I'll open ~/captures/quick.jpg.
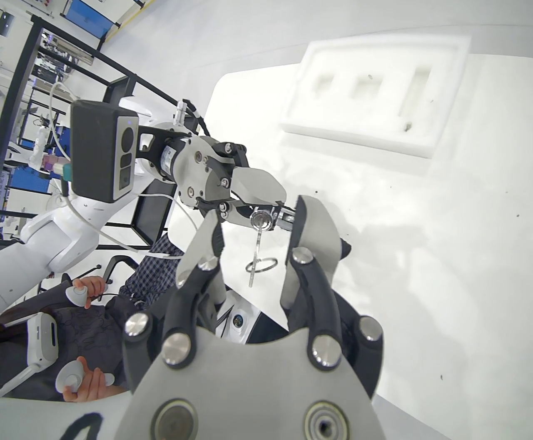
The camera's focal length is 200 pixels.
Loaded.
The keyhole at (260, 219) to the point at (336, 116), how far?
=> 13.1 inches
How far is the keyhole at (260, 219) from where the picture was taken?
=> 6.5 inches
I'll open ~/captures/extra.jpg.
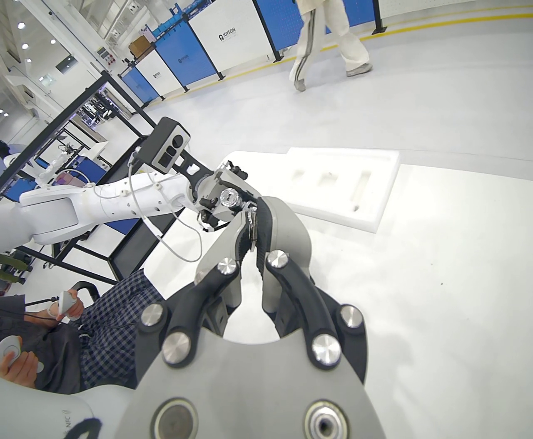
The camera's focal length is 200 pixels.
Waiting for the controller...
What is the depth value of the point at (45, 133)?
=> 27.6 inches
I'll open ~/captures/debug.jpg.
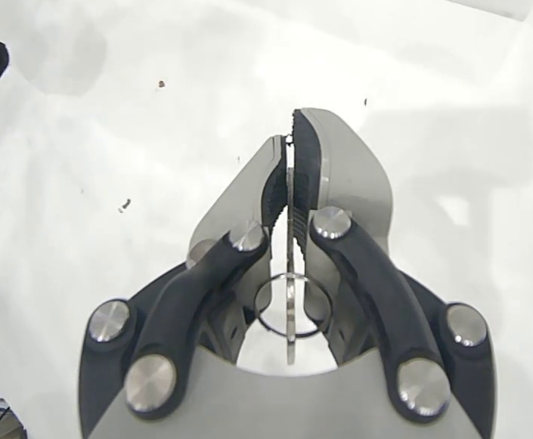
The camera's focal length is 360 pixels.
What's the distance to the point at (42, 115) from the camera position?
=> 11.2 inches
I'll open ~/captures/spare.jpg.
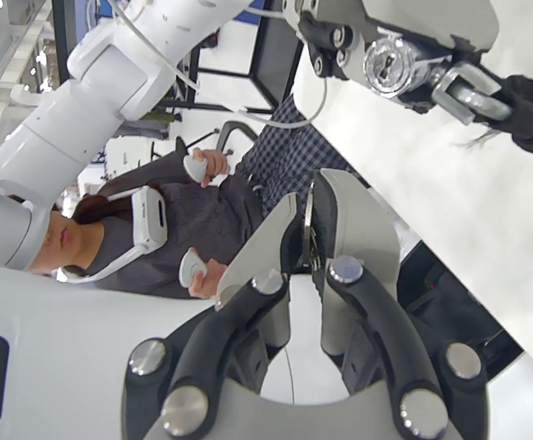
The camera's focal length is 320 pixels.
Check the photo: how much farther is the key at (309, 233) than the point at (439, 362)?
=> 1.6 inches
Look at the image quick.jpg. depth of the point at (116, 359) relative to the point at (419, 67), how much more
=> 12.3 inches
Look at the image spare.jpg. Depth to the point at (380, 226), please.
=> 3.3 inches
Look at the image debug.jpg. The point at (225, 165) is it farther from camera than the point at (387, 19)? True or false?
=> true
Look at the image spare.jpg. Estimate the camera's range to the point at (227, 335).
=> 3.0 inches
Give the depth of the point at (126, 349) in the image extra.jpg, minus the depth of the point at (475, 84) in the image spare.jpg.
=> 20.3 inches
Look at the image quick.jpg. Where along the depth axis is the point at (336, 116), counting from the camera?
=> 15.2 inches
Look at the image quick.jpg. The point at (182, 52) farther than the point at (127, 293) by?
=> 49.7 inches
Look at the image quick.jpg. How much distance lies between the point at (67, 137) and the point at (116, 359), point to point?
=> 62.3 inches
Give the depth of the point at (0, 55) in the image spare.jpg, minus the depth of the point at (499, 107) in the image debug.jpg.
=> 201.9 inches
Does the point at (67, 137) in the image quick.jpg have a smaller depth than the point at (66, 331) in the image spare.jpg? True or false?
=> false
